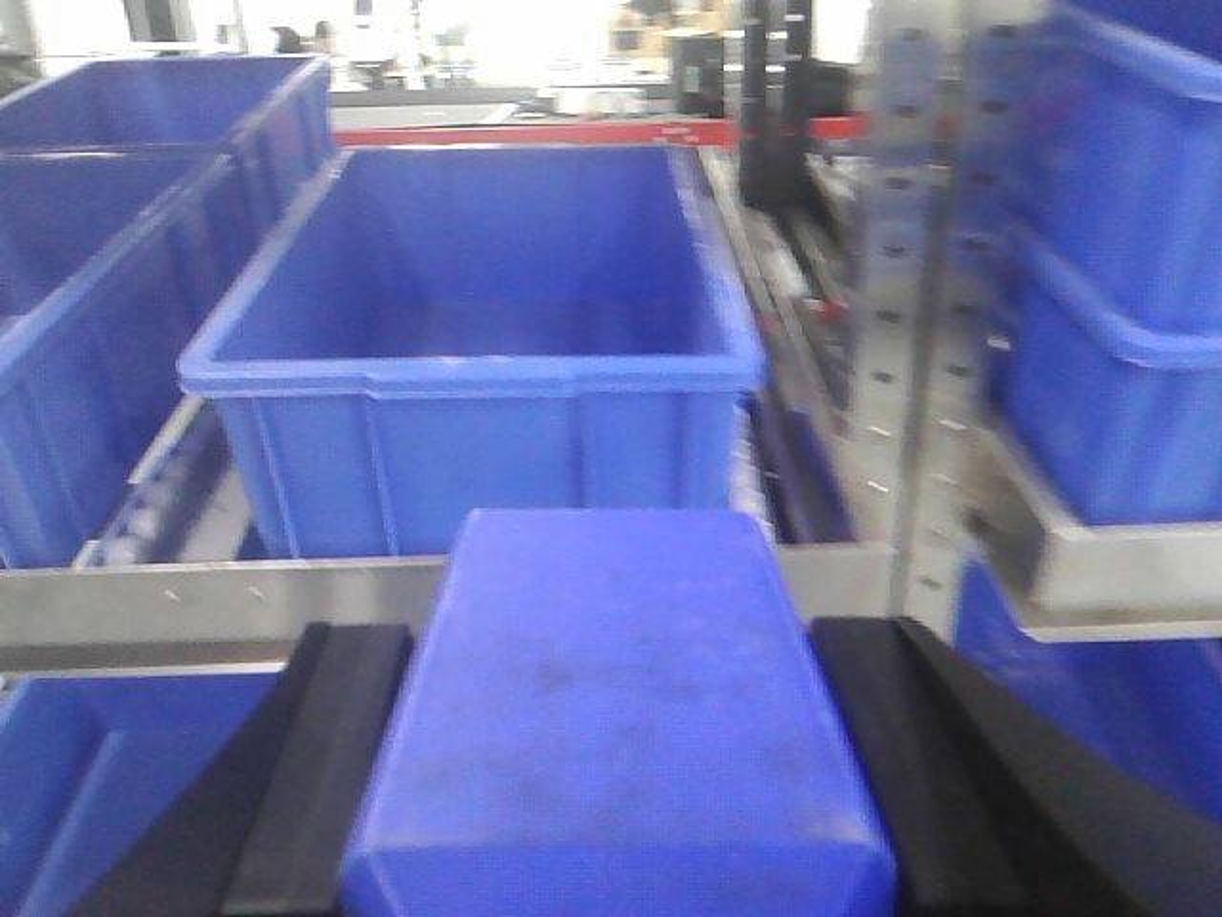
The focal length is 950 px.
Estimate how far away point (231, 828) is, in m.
0.078
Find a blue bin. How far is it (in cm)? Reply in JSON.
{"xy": [478, 325], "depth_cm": 107.9}
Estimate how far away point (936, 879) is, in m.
0.074
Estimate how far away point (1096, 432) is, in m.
0.655
